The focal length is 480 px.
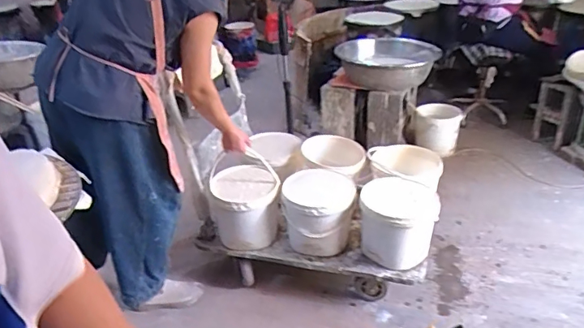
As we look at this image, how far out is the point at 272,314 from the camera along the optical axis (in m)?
1.861

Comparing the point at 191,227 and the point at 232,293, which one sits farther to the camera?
the point at 191,227

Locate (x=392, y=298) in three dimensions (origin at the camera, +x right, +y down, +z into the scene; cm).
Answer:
(38.7, 51.8, 185.8)

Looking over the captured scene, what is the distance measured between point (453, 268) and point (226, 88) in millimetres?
1276

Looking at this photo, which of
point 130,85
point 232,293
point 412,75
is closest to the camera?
point 130,85

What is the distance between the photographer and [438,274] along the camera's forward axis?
1990mm

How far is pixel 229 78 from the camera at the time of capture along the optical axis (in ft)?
7.218

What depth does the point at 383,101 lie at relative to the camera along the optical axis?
2741mm

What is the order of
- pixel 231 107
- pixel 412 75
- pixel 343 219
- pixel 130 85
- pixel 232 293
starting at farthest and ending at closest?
pixel 412 75
pixel 231 107
pixel 232 293
pixel 343 219
pixel 130 85

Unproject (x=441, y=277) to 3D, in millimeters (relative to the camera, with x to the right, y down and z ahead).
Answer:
(613, 463, 1970)

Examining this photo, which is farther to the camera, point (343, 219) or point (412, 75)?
point (412, 75)

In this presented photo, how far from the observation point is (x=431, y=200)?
1.689 m

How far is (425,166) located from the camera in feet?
6.282

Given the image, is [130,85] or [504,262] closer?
[130,85]

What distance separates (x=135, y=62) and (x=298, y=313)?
43.54 inches

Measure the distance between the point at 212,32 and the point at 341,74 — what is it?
1.540 meters

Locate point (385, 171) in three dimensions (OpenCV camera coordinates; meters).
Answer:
(0.366, 0.030, 1.879)

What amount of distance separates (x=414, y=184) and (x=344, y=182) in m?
0.261

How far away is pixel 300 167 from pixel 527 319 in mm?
1009

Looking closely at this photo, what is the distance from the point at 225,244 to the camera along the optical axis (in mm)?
1891

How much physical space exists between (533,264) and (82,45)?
1879 millimetres

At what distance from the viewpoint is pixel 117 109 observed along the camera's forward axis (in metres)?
1.362

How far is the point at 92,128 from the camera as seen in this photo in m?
1.414
